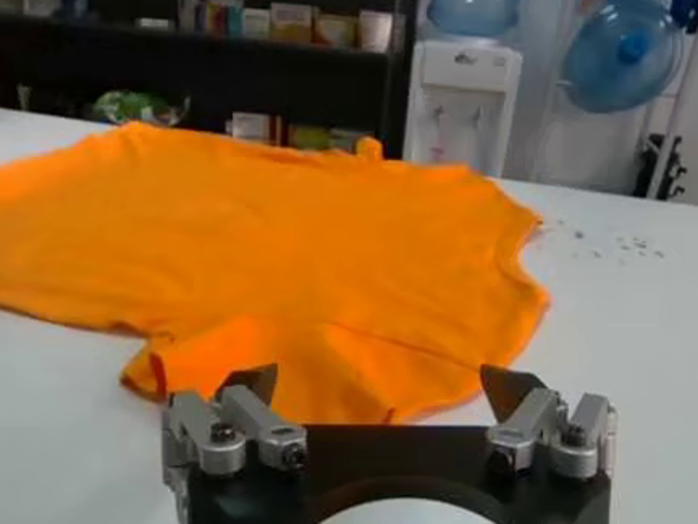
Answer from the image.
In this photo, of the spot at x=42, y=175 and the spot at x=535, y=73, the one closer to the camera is the spot at x=42, y=175.
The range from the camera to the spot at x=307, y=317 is 341 mm.
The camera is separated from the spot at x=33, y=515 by 209 mm.
